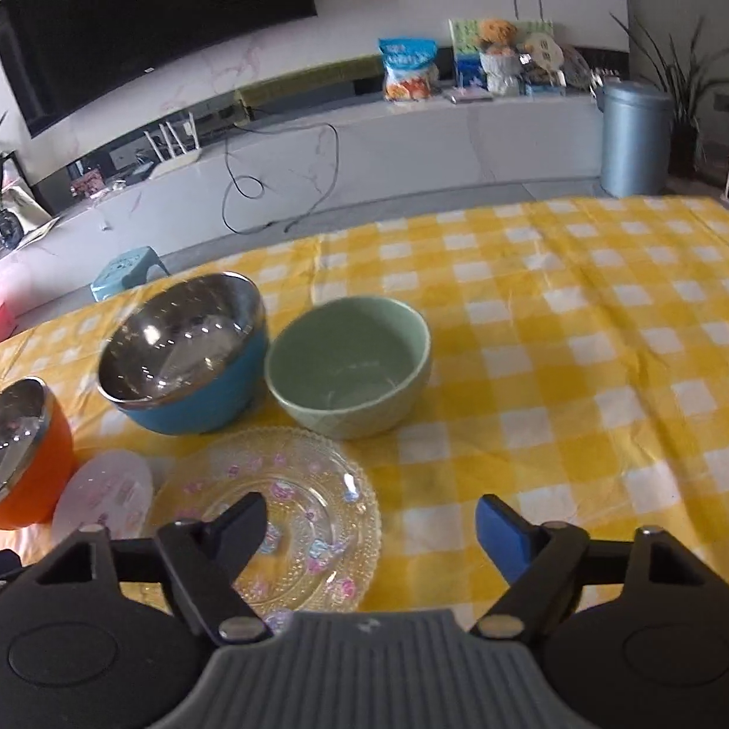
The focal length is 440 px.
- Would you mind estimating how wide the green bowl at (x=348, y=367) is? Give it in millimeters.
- The green bowl at (x=348, y=367): about 95 millimeters.
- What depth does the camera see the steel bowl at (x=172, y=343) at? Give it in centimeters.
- The depth is 29.9 centimeters.
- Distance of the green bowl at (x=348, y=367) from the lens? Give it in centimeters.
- Roughly 28.7 centimeters from the viewpoint.
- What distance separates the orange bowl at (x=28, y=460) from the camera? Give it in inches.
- Around 8.7 inches.
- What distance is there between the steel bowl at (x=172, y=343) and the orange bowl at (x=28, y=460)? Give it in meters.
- Approximately 0.137 meters.
